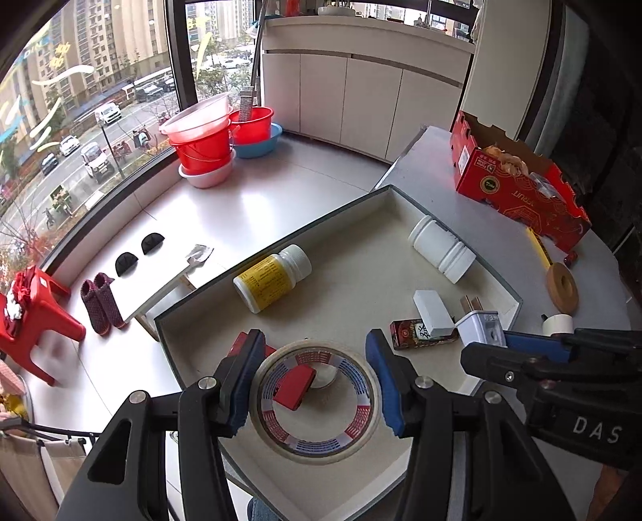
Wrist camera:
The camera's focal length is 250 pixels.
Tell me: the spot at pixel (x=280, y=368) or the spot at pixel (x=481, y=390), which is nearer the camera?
spot at pixel (x=280, y=368)

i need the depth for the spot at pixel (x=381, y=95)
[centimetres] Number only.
94.6

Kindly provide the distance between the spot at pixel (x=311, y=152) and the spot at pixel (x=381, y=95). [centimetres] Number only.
56.4

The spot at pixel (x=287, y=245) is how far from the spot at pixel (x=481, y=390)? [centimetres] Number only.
23.2

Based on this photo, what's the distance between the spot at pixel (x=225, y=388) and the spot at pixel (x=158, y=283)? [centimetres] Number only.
70.5

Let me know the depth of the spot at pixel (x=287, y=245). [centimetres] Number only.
21.9

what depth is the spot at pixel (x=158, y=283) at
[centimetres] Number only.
62.8

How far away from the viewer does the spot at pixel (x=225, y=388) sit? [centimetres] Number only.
7.4

